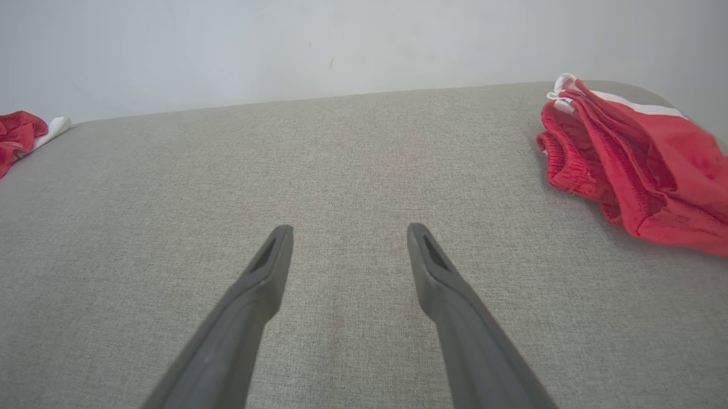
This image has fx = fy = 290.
### Work out whether the surface at 180,31 or the surface at 407,386 is the more distant one.
Farther: the surface at 180,31

### which one closer to camera, the surface at 267,352 or the surface at 251,172?
The surface at 267,352, I think.

### How far away from the viewer does the surface at 658,92 sit? Use centimetres.
Looks like 53.3 cm.

### The surface at 360,83 is how far from the surface at 658,92? Use centimetres.
Around 56.8 cm, point to point.

